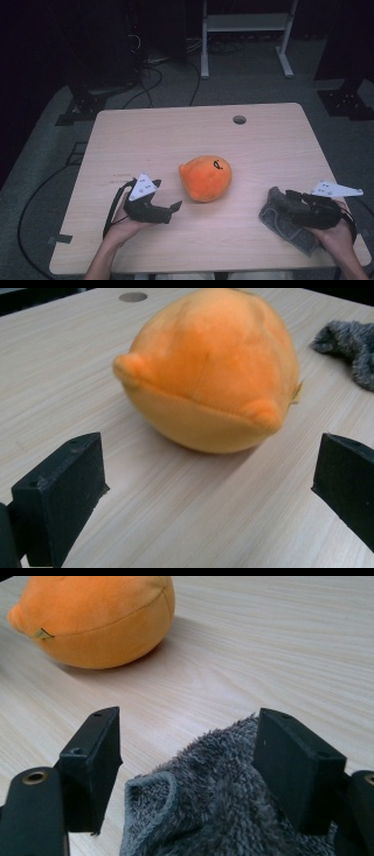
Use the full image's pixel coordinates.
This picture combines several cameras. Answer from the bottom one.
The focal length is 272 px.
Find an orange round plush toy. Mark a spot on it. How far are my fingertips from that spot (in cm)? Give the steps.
Where the fingertips would meet: pixel (183, 722), depth ≈ 11.2 cm
Orange round plush toy: pixel (96, 610), depth ≈ 21.2 cm
Forward = object depth - fingertip depth = 21.2 - 11.2 = 10.0 cm
Right of the fingertips ≈ -6.0 cm
Down from the fingertips ≈ -8.2 cm
Total distance = √(forward² + right² + down²) = √(10.0² + (-6.0)² + (-8.2)²) = 14.3 cm
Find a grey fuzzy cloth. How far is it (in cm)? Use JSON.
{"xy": [210, 805], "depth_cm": 13.3}
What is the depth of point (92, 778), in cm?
7.2
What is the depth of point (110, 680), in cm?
26.2
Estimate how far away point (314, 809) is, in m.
0.070
